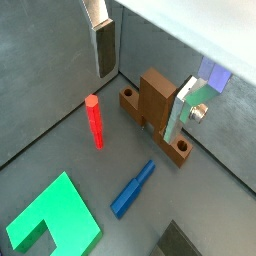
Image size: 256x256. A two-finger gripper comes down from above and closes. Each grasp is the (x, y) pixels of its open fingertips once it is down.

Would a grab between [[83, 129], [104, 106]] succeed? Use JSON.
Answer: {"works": true}

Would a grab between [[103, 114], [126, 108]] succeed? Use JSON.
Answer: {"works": false, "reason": "finger_hits_object"}

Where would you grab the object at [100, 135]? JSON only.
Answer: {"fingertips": [[82, 120], [106, 113]]}

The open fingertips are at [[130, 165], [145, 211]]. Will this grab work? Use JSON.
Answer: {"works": true}

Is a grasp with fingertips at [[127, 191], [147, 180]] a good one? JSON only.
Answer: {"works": false, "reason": "too_narrow"}

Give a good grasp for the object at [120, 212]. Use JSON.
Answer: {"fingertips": [[126, 177], [143, 200]]}

